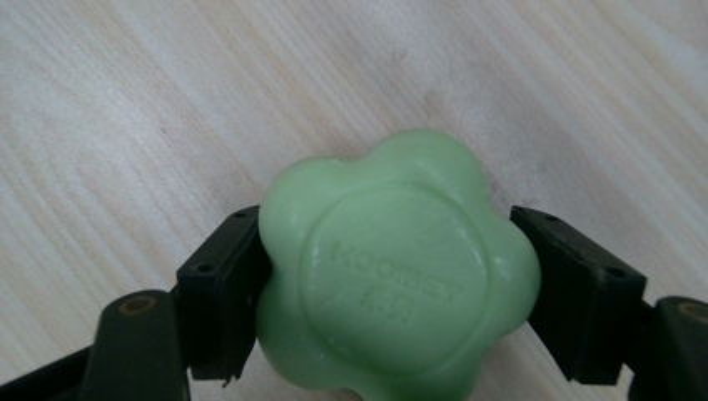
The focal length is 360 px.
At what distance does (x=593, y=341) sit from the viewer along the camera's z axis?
0.067 m

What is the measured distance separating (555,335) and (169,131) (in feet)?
0.370

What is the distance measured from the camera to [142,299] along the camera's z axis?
6.5 cm

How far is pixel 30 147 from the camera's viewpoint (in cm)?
10.6

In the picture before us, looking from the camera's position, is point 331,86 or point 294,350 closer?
point 294,350

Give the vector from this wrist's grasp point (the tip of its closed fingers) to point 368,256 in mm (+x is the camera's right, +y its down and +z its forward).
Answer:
(-6, 3, -49)

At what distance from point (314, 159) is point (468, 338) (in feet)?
0.140

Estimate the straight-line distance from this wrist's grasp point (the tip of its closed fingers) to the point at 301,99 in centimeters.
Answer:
4.4

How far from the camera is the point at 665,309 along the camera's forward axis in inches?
2.38

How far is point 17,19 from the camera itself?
0.105m

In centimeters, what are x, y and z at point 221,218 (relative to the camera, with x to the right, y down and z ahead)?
(-3.9, 0.5, 10.8)

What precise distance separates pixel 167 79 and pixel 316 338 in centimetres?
8.8

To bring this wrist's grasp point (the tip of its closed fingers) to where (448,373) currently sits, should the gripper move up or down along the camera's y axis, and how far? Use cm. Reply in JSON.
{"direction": "down", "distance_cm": 2.4}

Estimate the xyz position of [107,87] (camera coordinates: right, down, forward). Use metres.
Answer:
(-0.073, -0.033, 0.106)

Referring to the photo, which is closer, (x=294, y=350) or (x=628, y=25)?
(x=294, y=350)

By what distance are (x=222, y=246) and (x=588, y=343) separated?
0.073m

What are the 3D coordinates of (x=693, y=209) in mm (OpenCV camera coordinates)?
(104, 3, 111)

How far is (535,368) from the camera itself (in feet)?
0.359

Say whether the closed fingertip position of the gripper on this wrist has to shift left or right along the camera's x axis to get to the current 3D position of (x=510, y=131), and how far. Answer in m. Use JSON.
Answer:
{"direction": "right", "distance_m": 0.039}

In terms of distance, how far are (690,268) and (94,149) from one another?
183 millimetres

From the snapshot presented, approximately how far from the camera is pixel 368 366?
6.5 centimetres

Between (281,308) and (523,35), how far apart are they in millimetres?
104

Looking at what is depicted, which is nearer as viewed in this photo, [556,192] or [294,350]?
[294,350]

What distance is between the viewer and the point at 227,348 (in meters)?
0.069

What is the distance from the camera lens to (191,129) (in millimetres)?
107
